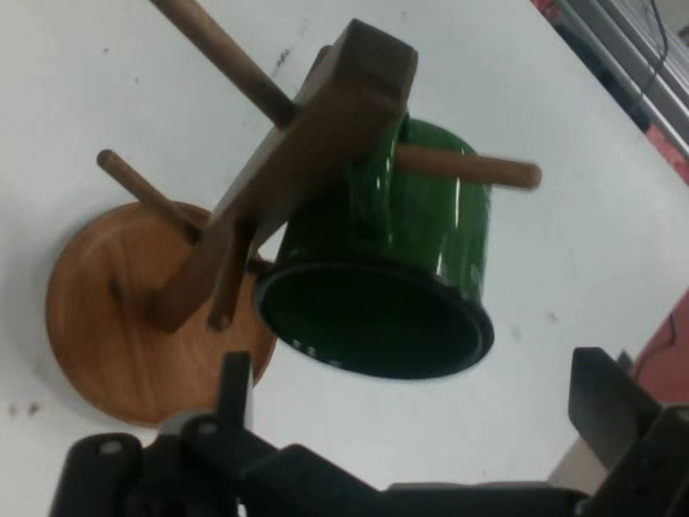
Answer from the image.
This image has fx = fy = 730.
From where the picture was taken, the wooden mug tree @ (150,289) is about 474 mm away.
The longest visible dimension of the green mug @ (372,289) is 106 mm.
In this image, the depth of the green mug @ (372,289) is roughly 319 mm.
Taking depth into account, the green mug @ (372,289) and the wooden mug tree @ (150,289) are 203 mm apart.
To fit around the green mug @ (372,289), the fingers should spread 69 mm.
